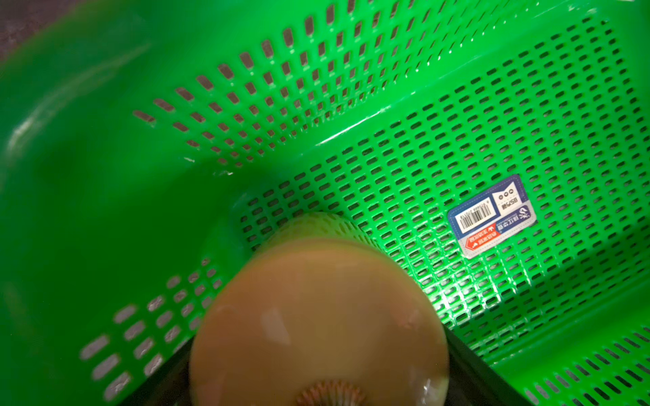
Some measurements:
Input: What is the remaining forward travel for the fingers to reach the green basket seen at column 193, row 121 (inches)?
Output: About 1.1 in.
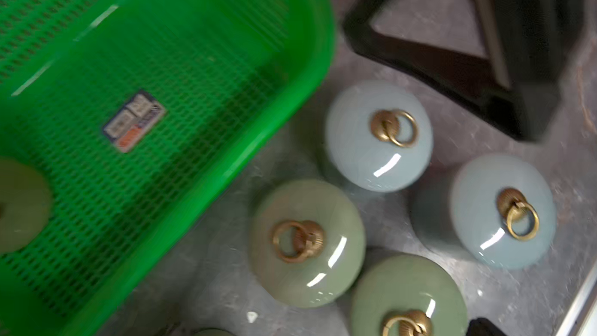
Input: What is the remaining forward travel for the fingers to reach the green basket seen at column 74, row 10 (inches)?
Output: About 9.9 in.
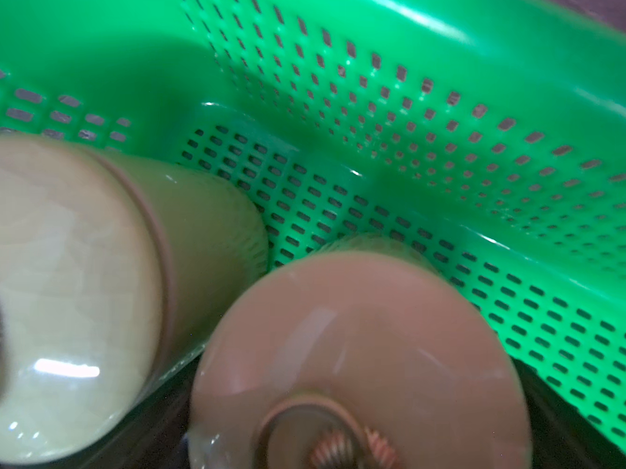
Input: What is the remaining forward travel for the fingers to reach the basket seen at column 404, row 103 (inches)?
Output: About 1.4 in.
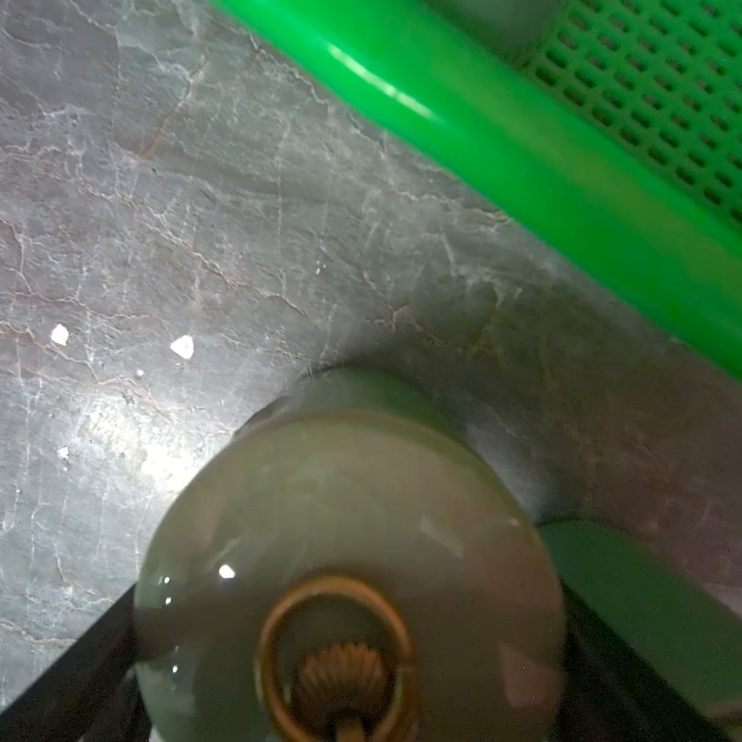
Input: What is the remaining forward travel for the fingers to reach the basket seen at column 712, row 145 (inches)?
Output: About 4.1 in.
